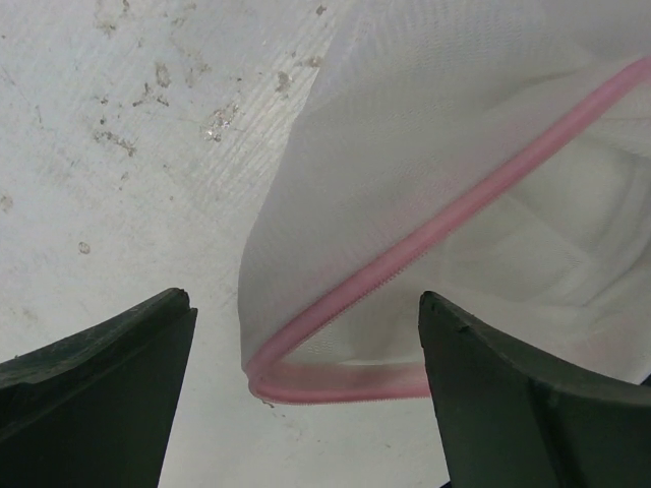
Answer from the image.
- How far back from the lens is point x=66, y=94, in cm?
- 20.5 cm
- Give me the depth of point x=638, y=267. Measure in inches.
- 7.9 in
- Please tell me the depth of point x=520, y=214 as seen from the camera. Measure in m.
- 0.202 m
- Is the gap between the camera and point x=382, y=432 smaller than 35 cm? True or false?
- True
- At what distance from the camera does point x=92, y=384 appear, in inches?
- 3.4 in
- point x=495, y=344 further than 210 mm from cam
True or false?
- False
